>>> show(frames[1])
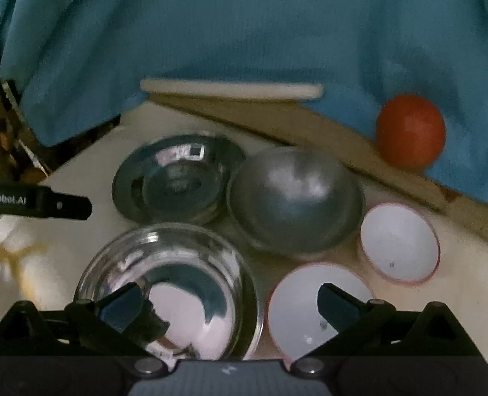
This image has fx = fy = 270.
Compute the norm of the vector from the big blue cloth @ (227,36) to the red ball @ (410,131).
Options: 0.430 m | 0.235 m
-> 0.235 m
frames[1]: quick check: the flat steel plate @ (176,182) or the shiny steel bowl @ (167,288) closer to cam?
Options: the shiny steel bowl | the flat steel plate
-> the shiny steel bowl
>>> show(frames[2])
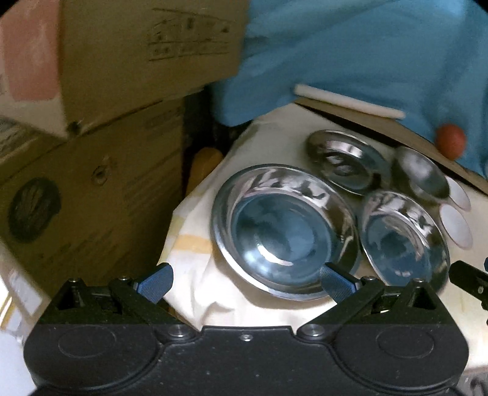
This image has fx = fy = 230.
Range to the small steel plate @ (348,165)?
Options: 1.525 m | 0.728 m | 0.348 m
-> 0.348 m
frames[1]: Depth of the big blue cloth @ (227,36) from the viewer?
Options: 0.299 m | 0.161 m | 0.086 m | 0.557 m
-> 0.299 m
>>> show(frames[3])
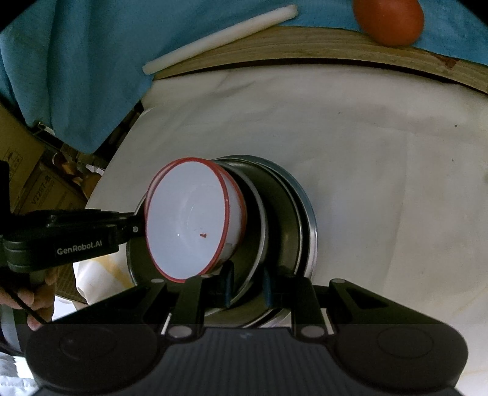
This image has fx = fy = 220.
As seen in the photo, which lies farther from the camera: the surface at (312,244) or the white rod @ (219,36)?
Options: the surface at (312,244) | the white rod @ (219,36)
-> the white rod @ (219,36)
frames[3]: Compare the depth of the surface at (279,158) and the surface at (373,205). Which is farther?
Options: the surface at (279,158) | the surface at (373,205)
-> the surface at (279,158)
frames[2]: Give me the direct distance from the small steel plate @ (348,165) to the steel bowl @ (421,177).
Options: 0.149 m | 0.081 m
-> 0.149 m
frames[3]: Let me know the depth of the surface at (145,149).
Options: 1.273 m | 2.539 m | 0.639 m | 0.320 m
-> 0.320 m
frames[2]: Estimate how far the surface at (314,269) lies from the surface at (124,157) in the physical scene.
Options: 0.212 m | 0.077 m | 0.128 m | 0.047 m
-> 0.212 m
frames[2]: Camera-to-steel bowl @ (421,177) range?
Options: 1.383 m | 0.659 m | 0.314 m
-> 0.314 m
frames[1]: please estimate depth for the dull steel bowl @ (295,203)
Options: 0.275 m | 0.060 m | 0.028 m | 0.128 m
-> 0.275 m
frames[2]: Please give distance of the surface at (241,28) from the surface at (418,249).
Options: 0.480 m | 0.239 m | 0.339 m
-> 0.339 m
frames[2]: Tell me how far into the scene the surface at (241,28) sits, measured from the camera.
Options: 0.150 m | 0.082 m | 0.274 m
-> 0.150 m
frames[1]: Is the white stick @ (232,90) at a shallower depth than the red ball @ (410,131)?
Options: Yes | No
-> No
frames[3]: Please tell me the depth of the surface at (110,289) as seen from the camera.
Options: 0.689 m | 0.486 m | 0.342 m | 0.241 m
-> 0.241 m
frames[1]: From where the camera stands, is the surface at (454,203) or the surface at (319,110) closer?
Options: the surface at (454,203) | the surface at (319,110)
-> the surface at (454,203)
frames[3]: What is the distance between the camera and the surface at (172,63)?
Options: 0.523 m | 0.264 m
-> 0.264 m
